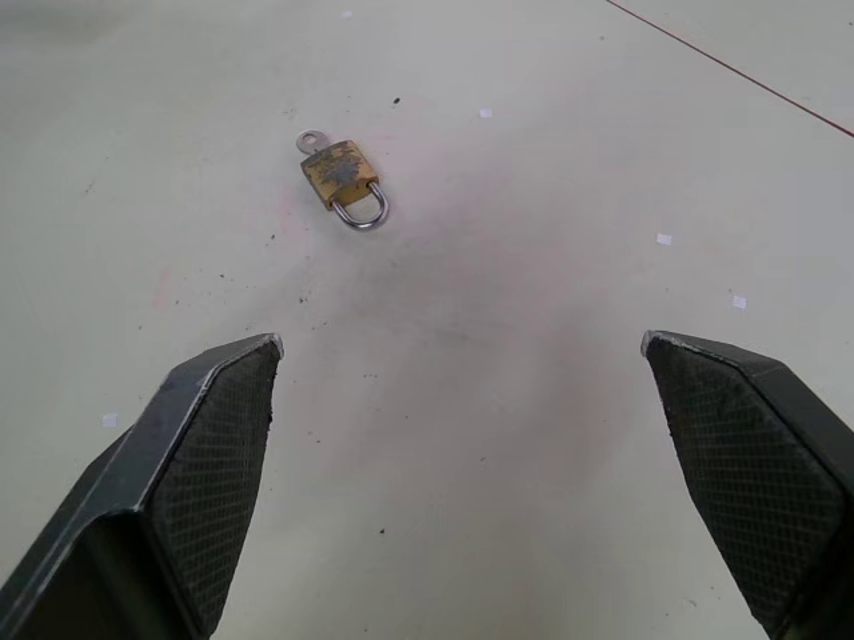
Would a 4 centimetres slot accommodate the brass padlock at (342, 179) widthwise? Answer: yes
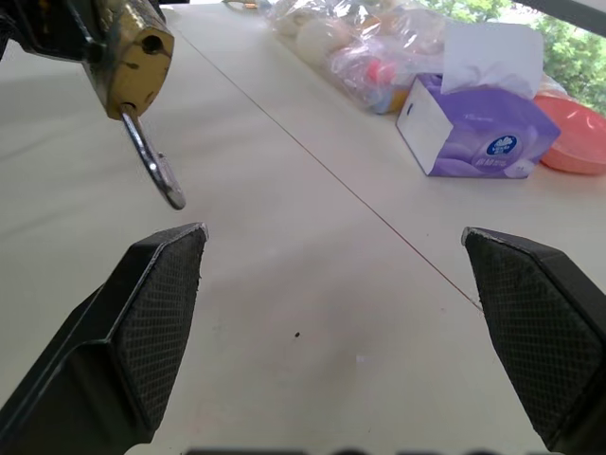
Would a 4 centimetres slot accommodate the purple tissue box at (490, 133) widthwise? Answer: no
